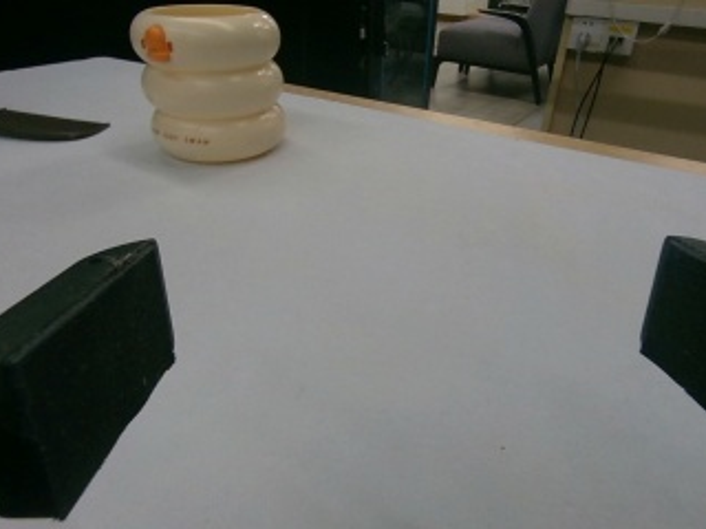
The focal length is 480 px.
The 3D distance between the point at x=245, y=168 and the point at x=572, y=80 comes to 136 cm.
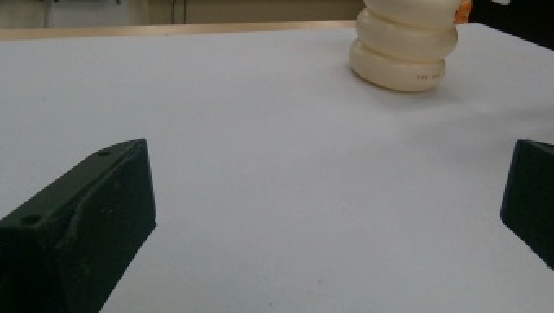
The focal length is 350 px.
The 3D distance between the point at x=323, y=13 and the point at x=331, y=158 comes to 172 cm.
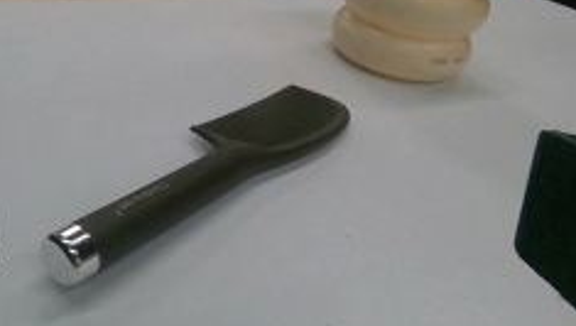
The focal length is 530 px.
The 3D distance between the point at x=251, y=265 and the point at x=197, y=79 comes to 16 cm.
